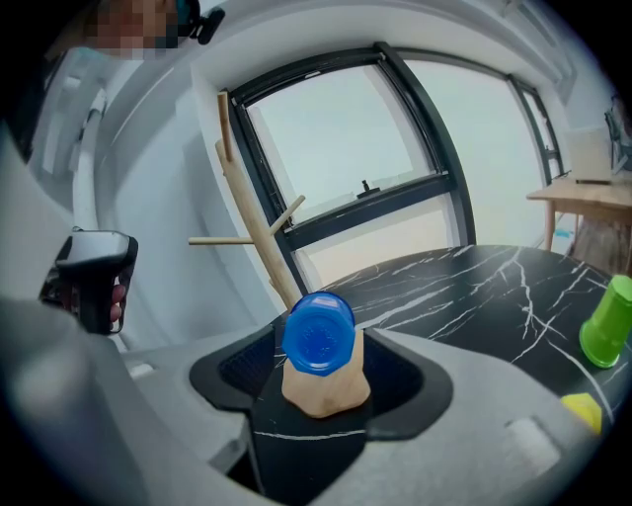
Need the closer of point 293,340 and point 213,259 to the camera. point 293,340
Which one's further back, point 190,300 or point 241,141? point 241,141
Tell me the distance from the viewpoint to point 370,167. (in m) Digits only. 0.648
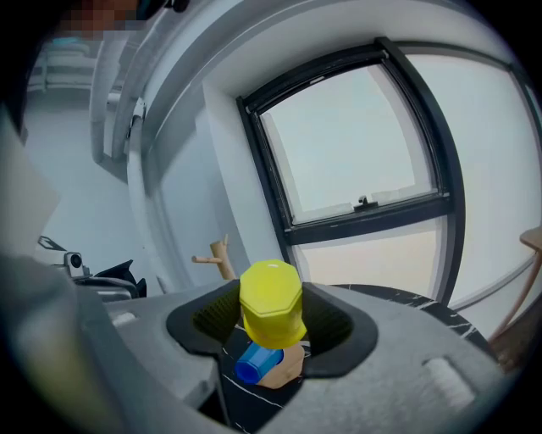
Need the closer of point 215,165 and point 176,277 to the camera. point 215,165
Which one's further back, point 287,253 or point 157,180? point 157,180
Tell me the distance from the viewpoint to point 317,127. (in m) Digits only. 0.566
